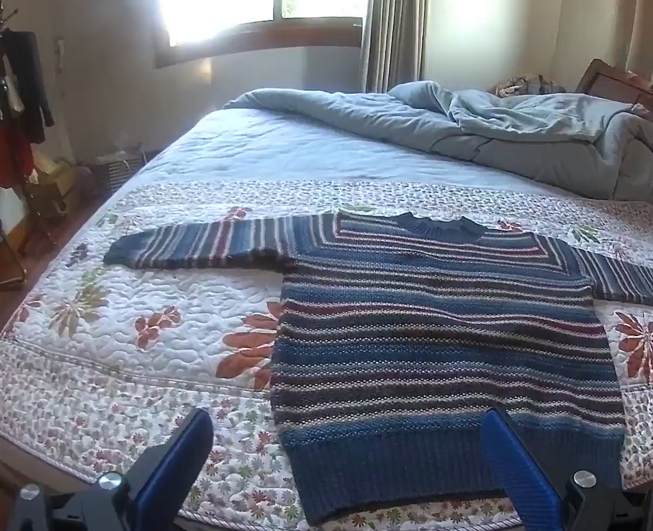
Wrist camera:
Tell me the distance from the viewpoint to the surface at (496, 526). Measure in centimetres. Tell me briefly.
It's about 22.8 centimeters away.
Where in the image can you see a floral quilt?
(130, 336)
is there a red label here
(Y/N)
N
depth from camera for the surface at (217, 251)
Measure in centimetres. Tell me briefly.
I'd estimate 56.0 centimeters.
Locate the rumpled grey-blue duvet and estimate the distance from the camera (centimetres).
(499, 124), 93.1 centimeters
Find the small striped knit sweater. Give the pixel, then the depth in centimetres.
(434, 325), 41.1 centimeters
